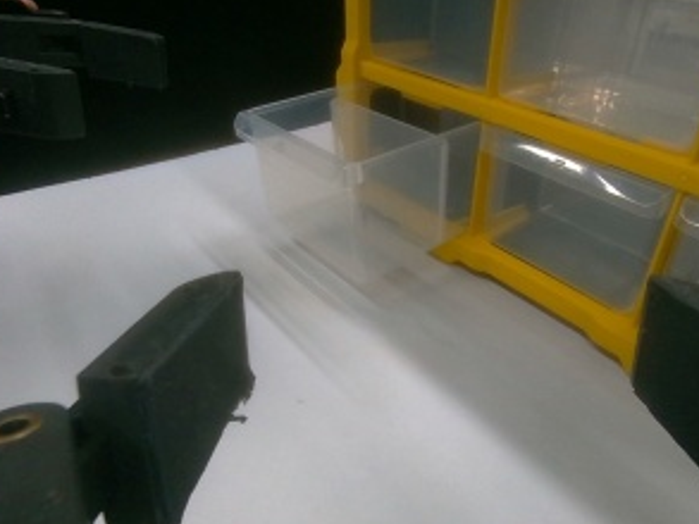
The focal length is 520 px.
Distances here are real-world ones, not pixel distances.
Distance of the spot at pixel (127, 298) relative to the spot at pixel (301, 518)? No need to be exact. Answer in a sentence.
The spot at pixel (301, 518) and the spot at pixel (127, 298) are 20 centimeters apart.
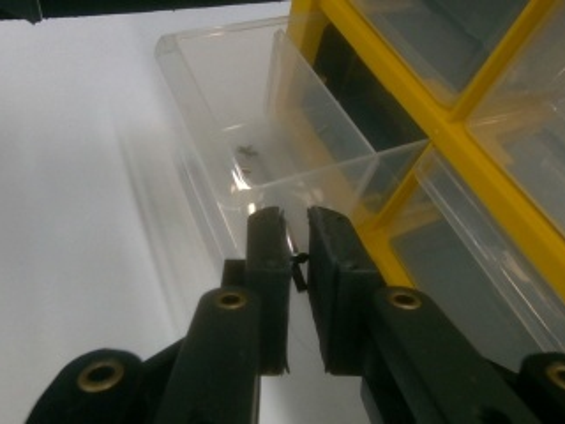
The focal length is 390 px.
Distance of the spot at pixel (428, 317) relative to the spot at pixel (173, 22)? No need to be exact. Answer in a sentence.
The spot at pixel (173, 22) and the spot at pixel (428, 317) are 41 centimeters apart.
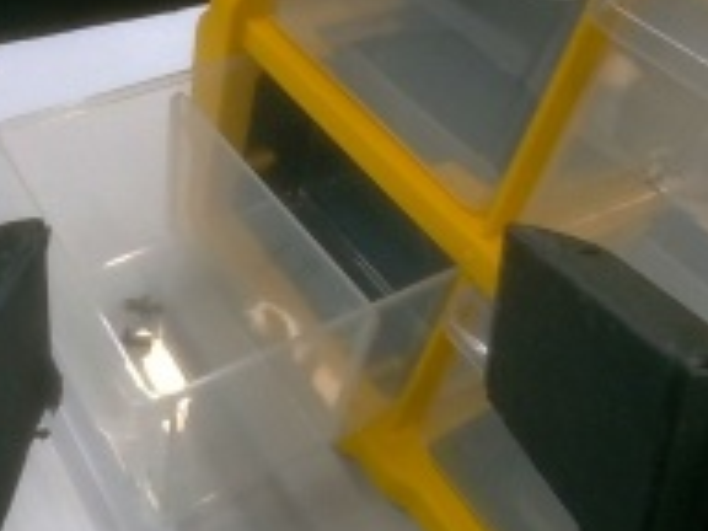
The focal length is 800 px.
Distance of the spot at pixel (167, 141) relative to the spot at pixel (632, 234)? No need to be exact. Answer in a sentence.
The spot at pixel (632, 234) and the spot at pixel (167, 141) are 16 centimeters apart.
